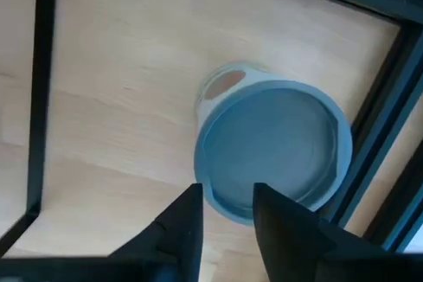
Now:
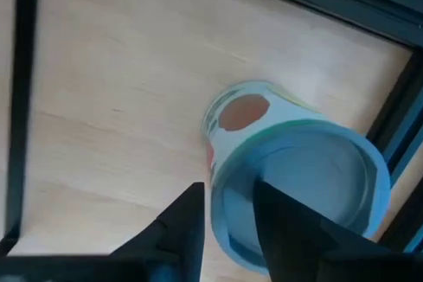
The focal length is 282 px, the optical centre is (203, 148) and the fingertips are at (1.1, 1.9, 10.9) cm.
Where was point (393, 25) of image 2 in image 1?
[380, 0]
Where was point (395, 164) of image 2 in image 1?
[387, 133]
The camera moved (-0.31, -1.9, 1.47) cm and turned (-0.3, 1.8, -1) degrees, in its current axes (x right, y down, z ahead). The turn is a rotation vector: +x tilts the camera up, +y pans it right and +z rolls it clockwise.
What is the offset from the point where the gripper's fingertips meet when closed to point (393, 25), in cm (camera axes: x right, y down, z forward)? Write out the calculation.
In image 1: (380, 0)
Lens distortion: small
Without the rotation = (380, 0) rotated by (0.3, -1.8, 1) degrees = (371, 4)
Parallax in x = 371 - 393 = -22 px
Pixels from centre = 371 - 203 = 168 px
Depth = (focal length * move right - pixels from centre * move ahead) / parallax = (282 * (-0.31) - 168 * 1.47) / (-22) = (-87.42 - 246.96) / (-22) = -334.38 / (-22) = 15.2 cm
Right of the camera ≈ 10.4 cm
Down from the camera ≈ -6.7 cm
From the fingertips = (right, down, depth) - fingertips = (10.4, -6.7, 15.2) - (1.1, 1.9, 10.9) = (9.3, -8.6, 4.3) cm
Would the fingertips close on that exact spot? no
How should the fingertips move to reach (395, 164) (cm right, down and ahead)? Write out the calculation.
In image 1: (387, 133)
Lens distortion: small
Without the rotation = (387, 133) rotated by (0.3, -1.8, 1) degrees = (375, 135)
Parallax in y = 135 - 164 = -29 px
Pixels from centre = 135 - 148 = -13 px
Depth = (focal length * move down - pixels from centre * move ahead) / parallax = (282 * (-1.9) - (-13) * 1.47) / (-29) = (-535.8 - (-19.11)) / (-29) = -516.69 / (-29) = 17.8 cm
Right of the camera ≈ 12.3 cm
Down from the camera ≈ 1.0 cm
From the fingertips = (right, down, depth) - fingertips = (12.3, 1.0, 17.8) - (1.1, 1.9, 10.9) = (11.2, -0.9, 6.9) cm
Would the fingertips close on that exact spot? no
